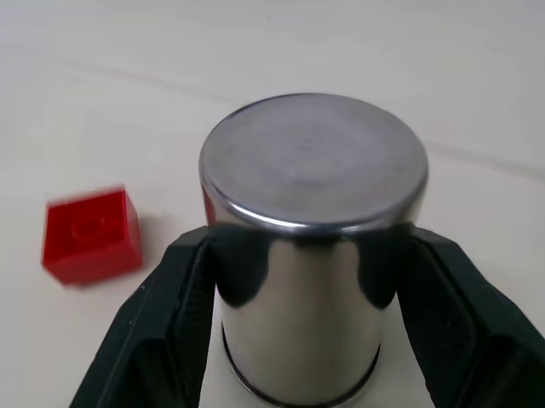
Operator: Using depth, how far is the inverted shiny steel cup at (x=311, y=246) from point (x=266, y=126)?
(A) 6.7 cm (B) 3.7 cm
Robot: (B)
Operator: Point (x=324, y=113) from point (x=371, y=296), distance?
(A) 3.0 cm (B) 4.9 cm (C) 1.8 cm
Robot: (B)
Operator: 12 cm: is the inverted shiny steel cup at (x=311, y=246) farther than that from the camera?
(A) No (B) Yes
Robot: (A)
